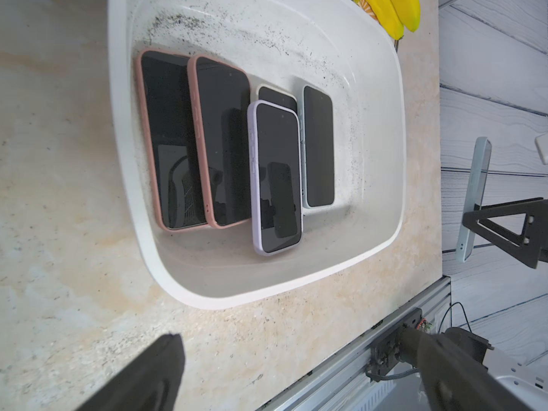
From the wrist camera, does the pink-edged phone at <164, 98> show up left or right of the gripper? left
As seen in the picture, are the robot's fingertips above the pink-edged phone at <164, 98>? no
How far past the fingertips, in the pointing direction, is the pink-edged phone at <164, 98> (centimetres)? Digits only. 15.6
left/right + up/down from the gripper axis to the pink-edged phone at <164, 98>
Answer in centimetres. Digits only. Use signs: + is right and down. -10.4, -5.8
